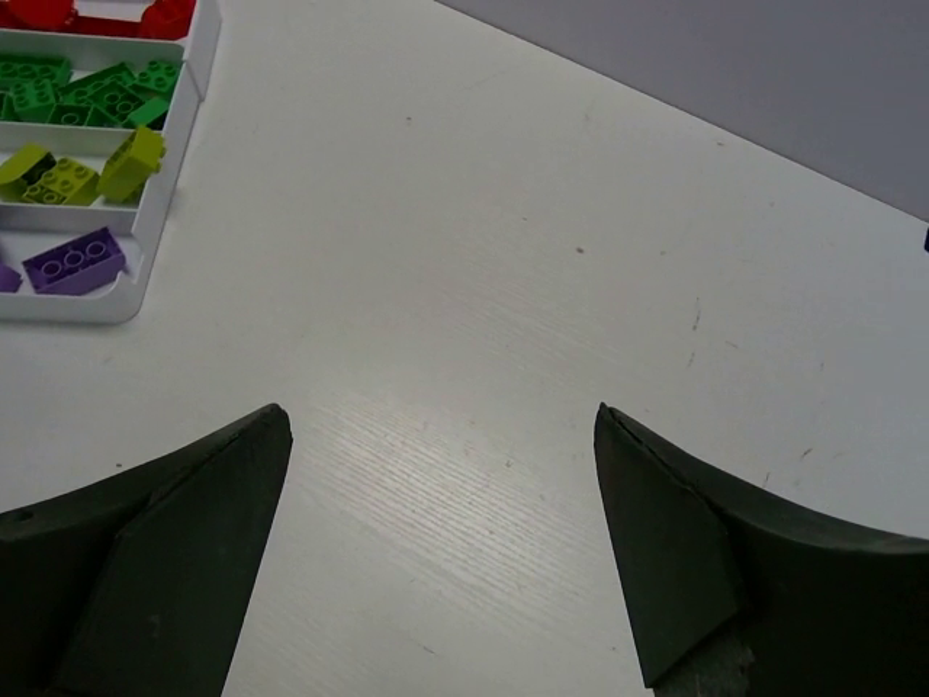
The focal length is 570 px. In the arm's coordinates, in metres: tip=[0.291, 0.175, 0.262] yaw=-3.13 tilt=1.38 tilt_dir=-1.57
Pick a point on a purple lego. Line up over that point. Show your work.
Purple lego: at (89, 262)
Spot straight below the gripper: (426, 564)
Offset right in the image ≈ -0.261 m
Offset up in the image ≈ 0.206 m
Image right, in the arm's axes = (cos(yaw), sin(yaw)) = (cos(-3.13), sin(-3.13)) = (-1.000, -0.012)
Image up, in the arm's axes = (-sin(yaw), cos(yaw)) = (0.012, -1.000)
Move = offset right × image right + offset up × image up = -0.261 × (-1.000, -0.012) + 0.206 × (0.012, -1.000) = (0.263, -0.203) m
New position = tip + move = (0.291, 0.175) + (0.263, -0.203) = (0.554, -0.028) m
Distance to move = √(0.263² + (-0.203)²) = 0.332 m
Already lined up (within 0.02 m)? 0.332 ≥ 0.02, so no
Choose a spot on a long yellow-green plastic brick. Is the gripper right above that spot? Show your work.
Long yellow-green plastic brick: at (134, 163)
Spot straight below the gripper: (426, 564)
Offset right in the image ≈ -0.231 m
Offset up in the image ≈ 0.272 m
Image right, in the arm's axes = (cos(yaw), sin(yaw)) = (cos(-3.13), sin(-3.13)) = (-1.000, -0.012)
Image up, in the arm's axes = (-sin(yaw), cos(yaw)) = (0.012, -1.000)
Move = offset right × image right + offset up × image up = -0.231 × (-1.000, -0.012) + 0.272 × (0.012, -1.000) = (0.234, -0.269) m
New position = tip + move = (0.291, 0.175) + (0.234, -0.269) = (0.525, -0.094) m
Distance to move = √(0.234² + (-0.269)²) = 0.357 m
Lined up (within 0.02 m)? 0.357 ≥ 0.02, so no
